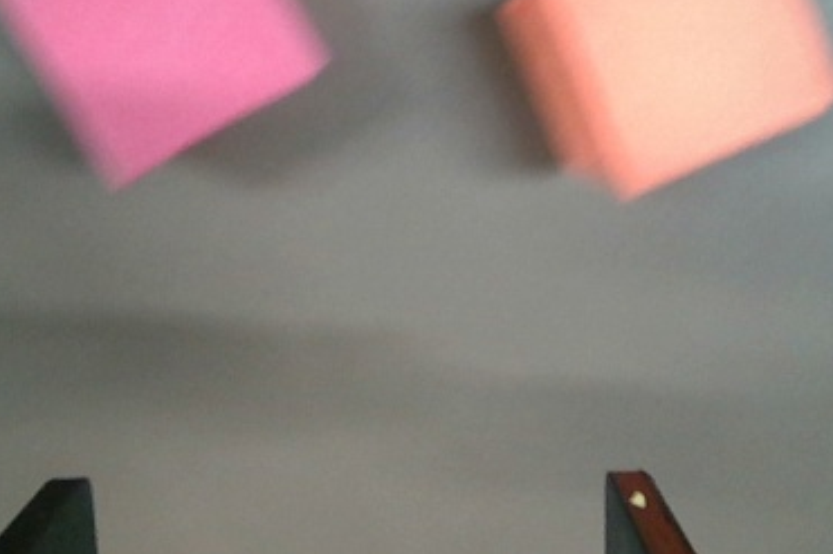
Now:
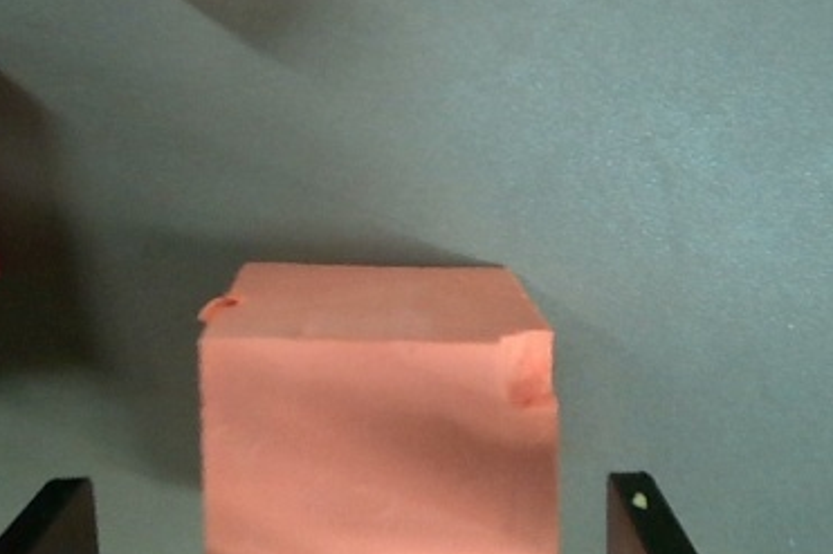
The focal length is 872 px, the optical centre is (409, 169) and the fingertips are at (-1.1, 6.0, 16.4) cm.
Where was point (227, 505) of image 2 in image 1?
[612, 69]
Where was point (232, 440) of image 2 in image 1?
[601, 30]
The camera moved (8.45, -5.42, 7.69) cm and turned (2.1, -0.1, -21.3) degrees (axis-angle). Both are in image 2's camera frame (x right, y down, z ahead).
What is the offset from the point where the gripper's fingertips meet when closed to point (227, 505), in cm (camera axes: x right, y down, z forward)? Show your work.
Same point in image 1: (612, 69)
Lens distortion: small
Without the rotation = (612, 69) rotated by (-2.1, 0.1, 21.3) degrees = (630, 181)
Shift in x = 630 - 227 = 403 px
Pixels from centre = 630 - 409 = 221 px
Depth = (focal length * move right - pixels from centre * move ahead) / shift = (872 * 8.45 - 221 * 7.69) / 403 = (7368.4 - 1699.49) / 403 = 5668.91 / 403 = 14.1 cm
Right of the camera = (x - centre x) * depth / focal length = (227 - 409) * 14.1 / 872 = -2.9 cm
Down from the camera = (y - centre y) * depth / focal length = (505 - 169) * 14.1 / 872 = 5.4 cm
From the fingertips = (right, down, depth) - fingertips = (-2.9, 5.4, 14.1) - (-1.1, 6.0, 16.4) = (-1.8, -0.6, -2.3) cm
Between the fingers? yes
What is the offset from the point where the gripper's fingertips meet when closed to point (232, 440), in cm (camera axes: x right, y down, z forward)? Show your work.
Same point in image 1: (601, 30)
Lens distortion: small
Without the rotation = (601, 30) rotated by (-2.1, 0.1, 21.3) degrees = (633, 141)
Shift in x = 633 - 232 = 401 px
Pixels from centre = 633 - 409 = 224 px
Depth = (focal length * move right - pixels from centre * move ahead) / shift = (872 * 8.45 - 224 * 7.69) / 401 = (7368.4 - 1722.56) / 401 = 5645.84 / 401 = 14.1 cm
Right of the camera = (x - centre x) * depth / focal length = (232 - 409) * 14.1 / 872 = -2.9 cm
Down from the camera = (y - centre y) * depth / focal length = (440 - 169) * 14.1 / 872 = 4.4 cm
From the fingertips = (right, down, depth) - fingertips = (-2.9, 4.4, 14.1) - (-1.1, 6.0, 16.4) = (-1.8, -1.6, -2.3) cm
Between the fingers? no
